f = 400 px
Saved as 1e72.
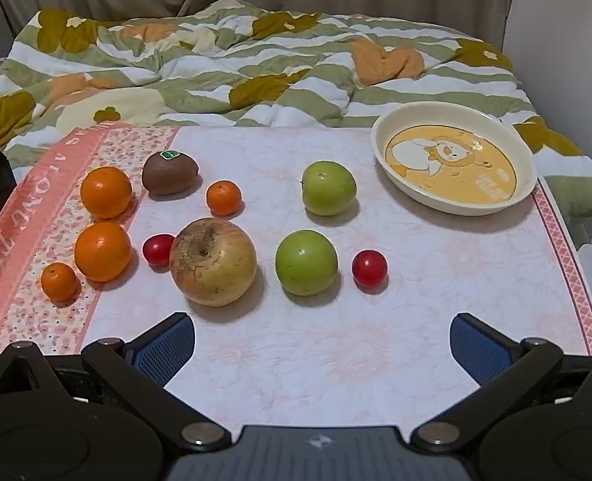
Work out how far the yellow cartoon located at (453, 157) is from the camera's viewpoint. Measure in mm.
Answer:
455 mm
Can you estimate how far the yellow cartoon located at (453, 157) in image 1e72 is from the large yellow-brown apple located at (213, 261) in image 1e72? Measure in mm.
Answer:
317 mm
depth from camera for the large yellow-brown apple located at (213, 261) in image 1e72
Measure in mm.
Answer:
304 mm
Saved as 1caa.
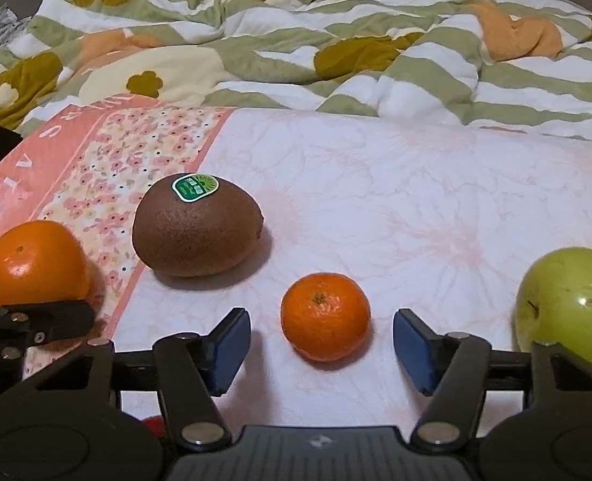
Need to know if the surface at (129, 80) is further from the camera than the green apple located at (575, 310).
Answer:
yep
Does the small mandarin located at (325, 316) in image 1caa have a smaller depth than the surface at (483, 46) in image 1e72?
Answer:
yep
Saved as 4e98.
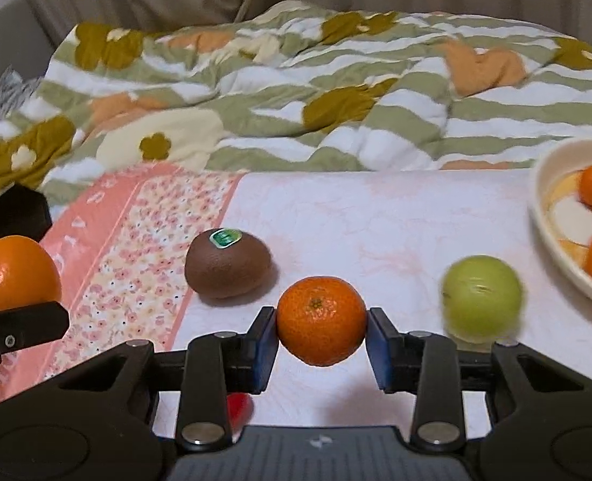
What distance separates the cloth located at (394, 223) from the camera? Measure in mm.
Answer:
312 mm
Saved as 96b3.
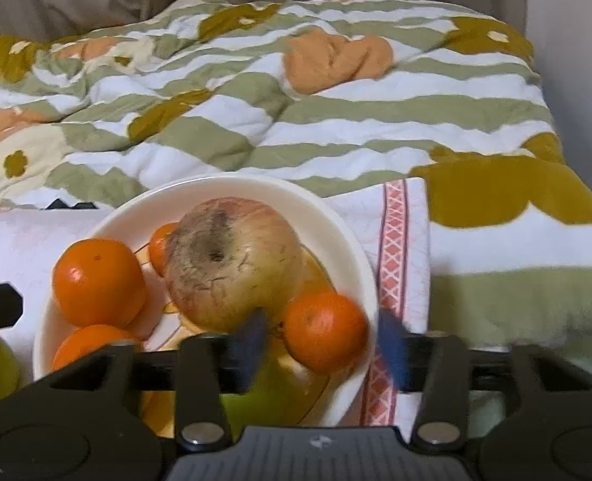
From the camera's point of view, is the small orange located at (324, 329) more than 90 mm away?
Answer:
yep
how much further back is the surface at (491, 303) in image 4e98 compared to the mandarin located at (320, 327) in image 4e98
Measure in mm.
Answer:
86 mm
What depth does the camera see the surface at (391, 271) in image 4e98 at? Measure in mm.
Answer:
284 mm
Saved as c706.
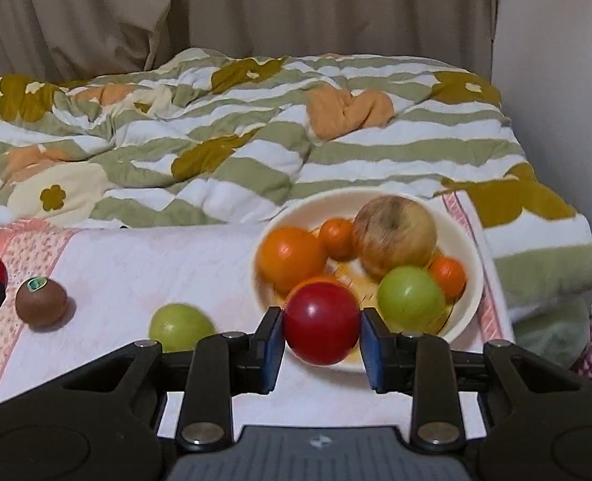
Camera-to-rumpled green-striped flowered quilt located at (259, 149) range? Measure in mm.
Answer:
786 mm
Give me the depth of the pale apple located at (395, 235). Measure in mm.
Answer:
315 mm
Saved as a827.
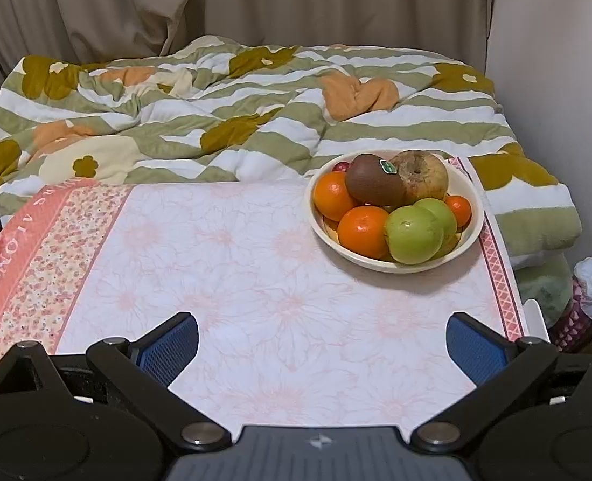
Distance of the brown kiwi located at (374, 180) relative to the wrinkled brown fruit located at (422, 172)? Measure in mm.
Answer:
69 mm
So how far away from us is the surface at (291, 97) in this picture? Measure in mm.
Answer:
1014 mm
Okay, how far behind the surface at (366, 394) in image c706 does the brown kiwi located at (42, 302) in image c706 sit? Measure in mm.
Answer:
52 mm
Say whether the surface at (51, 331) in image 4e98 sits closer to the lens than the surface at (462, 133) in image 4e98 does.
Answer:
yep
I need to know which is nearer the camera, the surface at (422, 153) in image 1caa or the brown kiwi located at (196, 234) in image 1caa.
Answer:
the brown kiwi located at (196, 234) in image 1caa
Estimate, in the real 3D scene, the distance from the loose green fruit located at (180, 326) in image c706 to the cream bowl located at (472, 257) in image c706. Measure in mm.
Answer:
246 mm
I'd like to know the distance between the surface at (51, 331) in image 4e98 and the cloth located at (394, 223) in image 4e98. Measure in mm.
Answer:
252 mm
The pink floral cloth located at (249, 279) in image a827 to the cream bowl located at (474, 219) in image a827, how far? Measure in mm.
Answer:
249 mm
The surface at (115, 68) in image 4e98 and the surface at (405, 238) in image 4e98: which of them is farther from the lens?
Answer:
the surface at (115, 68) in image 4e98
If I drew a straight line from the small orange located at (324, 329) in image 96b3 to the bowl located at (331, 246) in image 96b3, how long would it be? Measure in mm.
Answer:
74 mm
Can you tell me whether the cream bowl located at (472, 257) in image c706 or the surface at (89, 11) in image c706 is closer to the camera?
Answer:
the cream bowl located at (472, 257) in image c706
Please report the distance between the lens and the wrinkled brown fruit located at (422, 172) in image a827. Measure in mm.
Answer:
421 mm
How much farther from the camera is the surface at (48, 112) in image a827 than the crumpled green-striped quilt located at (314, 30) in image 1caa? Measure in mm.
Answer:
347 mm
